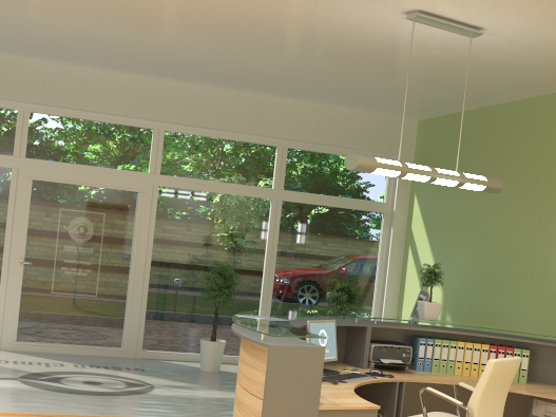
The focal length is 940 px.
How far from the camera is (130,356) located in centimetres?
1180

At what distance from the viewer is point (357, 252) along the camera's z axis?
500 inches

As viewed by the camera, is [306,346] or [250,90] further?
[250,90]

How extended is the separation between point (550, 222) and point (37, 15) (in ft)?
17.6

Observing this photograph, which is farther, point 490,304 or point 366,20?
point 490,304

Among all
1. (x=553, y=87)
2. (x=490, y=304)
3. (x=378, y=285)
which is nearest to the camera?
(x=553, y=87)

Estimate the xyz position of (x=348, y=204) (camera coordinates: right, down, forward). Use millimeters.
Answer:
(957, -54, 12644)

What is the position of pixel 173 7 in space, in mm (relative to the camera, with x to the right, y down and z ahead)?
(-860, -1651, 7861)

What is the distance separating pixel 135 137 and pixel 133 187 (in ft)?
2.04

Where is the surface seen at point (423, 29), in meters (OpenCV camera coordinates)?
(1.17, -1.44, 7.59)

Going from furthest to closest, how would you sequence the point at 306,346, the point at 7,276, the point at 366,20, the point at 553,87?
the point at 7,276 → the point at 553,87 → the point at 366,20 → the point at 306,346

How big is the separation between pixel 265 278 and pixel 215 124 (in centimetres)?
211

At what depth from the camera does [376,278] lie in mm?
12784

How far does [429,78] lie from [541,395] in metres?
3.80

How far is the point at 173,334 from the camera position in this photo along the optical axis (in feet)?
39.3

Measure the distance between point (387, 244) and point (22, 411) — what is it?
20.3ft

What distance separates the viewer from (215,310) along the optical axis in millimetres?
11445

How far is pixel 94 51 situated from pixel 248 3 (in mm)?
3359

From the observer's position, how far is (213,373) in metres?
11.2

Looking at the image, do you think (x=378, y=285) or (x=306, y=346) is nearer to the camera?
(x=306, y=346)

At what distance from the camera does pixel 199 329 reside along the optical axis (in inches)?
475

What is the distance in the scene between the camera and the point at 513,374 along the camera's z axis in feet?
21.3

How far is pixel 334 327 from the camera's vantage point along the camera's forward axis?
7282mm
